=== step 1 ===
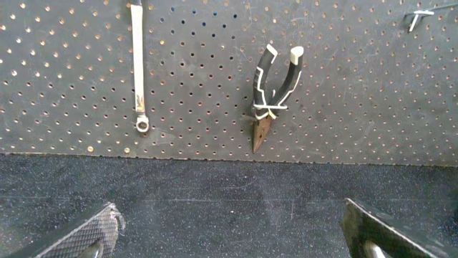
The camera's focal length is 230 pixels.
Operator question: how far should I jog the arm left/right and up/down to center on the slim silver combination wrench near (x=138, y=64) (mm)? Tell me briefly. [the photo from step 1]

Go 129 mm left and 14 mm up.

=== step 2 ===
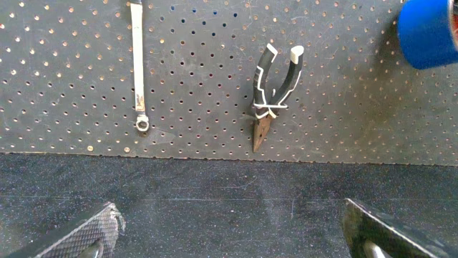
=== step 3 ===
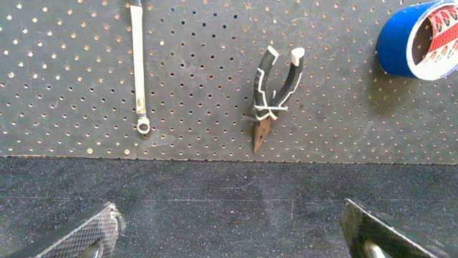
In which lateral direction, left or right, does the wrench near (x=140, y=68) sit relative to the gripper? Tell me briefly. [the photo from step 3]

Left, no doubt.

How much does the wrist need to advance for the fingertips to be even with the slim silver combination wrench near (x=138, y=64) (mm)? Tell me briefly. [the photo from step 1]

Approx. 236 mm.

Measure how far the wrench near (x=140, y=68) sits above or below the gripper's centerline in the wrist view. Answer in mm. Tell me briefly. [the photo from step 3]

Jog 9 mm up.

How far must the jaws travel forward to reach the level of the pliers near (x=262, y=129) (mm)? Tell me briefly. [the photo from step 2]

The pliers near (x=262, y=129) is 240 mm ahead.

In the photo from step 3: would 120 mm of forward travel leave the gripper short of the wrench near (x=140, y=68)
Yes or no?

yes

